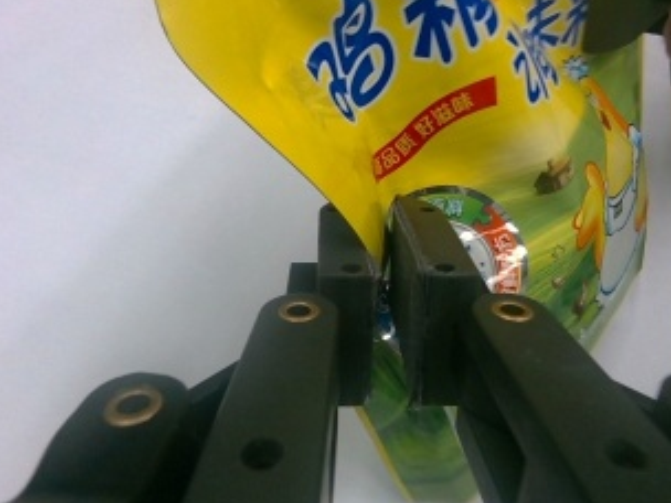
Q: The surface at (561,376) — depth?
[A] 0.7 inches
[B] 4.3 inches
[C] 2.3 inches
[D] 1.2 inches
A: C
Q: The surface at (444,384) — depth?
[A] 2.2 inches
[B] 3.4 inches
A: B
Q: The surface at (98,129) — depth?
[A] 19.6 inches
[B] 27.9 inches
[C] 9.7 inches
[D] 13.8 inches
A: C
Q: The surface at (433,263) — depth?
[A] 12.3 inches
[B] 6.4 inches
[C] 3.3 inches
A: C
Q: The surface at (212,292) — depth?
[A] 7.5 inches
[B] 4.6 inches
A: A
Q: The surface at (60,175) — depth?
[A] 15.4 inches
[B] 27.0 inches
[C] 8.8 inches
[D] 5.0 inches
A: C
